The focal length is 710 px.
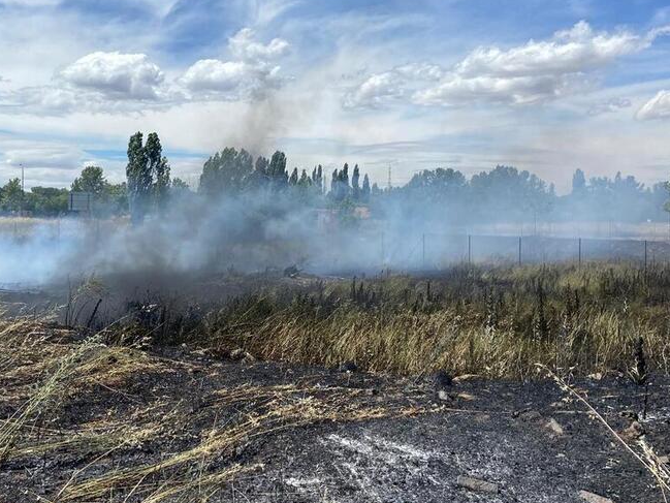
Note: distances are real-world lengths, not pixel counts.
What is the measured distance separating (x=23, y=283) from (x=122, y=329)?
10.6 metres

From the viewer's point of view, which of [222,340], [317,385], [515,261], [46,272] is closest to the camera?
[317,385]

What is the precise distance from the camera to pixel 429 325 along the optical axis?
30.8 ft

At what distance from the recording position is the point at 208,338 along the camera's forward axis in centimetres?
971

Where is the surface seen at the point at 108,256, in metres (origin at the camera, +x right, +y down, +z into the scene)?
(-7.26, 0.18, 22.16)

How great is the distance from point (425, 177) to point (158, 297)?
5507cm

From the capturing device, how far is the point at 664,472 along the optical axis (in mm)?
2770

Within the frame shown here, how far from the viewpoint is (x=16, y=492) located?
4299 millimetres

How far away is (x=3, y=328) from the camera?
7.39 meters

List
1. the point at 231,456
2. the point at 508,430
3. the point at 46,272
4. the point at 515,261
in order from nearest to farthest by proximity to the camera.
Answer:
the point at 231,456 < the point at 508,430 < the point at 46,272 < the point at 515,261

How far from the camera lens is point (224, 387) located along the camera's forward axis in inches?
276

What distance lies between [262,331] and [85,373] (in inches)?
122

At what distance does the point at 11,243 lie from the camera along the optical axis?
80.8ft

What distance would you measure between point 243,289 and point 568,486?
1258 cm

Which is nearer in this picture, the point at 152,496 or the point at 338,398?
the point at 152,496

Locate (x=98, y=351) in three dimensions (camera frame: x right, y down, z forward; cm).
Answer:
(-258, 110, 755)

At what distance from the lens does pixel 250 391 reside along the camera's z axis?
268 inches

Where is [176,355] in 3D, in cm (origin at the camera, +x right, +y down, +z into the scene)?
(-200, 132, 880)

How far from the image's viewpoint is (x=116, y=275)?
61.0 ft

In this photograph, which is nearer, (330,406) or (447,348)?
(330,406)

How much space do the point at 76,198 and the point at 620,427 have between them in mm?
28467

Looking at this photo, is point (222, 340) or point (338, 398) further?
point (222, 340)

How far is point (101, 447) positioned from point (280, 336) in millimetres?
4464
